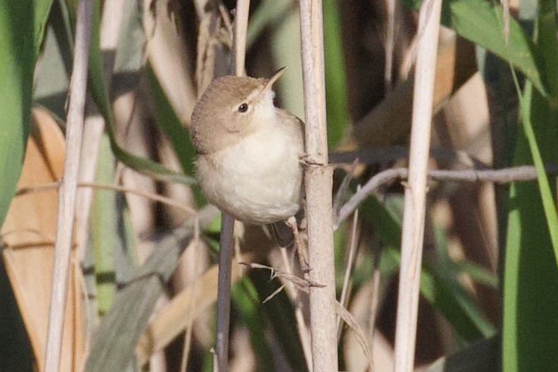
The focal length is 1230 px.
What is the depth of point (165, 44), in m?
0.644
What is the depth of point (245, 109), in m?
0.533
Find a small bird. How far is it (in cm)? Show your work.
Pixel: (248, 152)
Edge pixels: (225, 77), (281, 244)
Size in the image = √((281 - 225)² + (244 - 77)²) = 176 px
Actual size ≈ 7.6 cm
Distance from the camera = focal length · actual size / size in the image = 1230 · 7.6 / 176 = 53.1 cm
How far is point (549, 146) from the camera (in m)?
0.498
